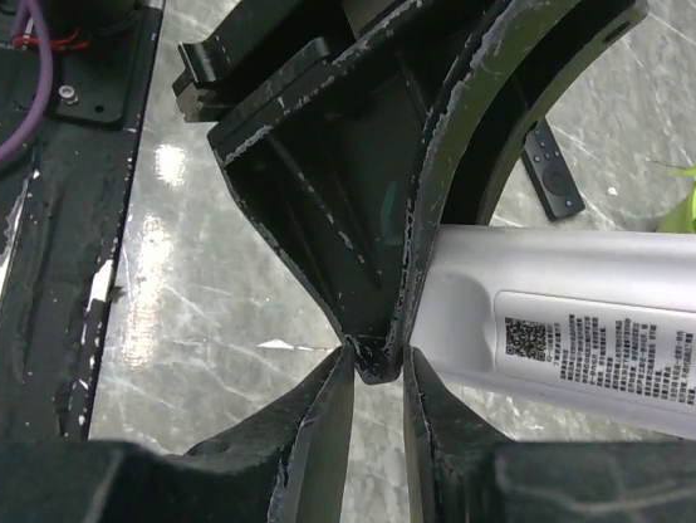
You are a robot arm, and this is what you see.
To get my fingers lined up with the small black remote at (553, 169), which way and how far do I move sideways? A rough figure will do.
Answer: Right: 15 centimeters
Still short of the small black remote at (553, 169) after the jaws advance 40 centimeters straight ahead?
Answer: No
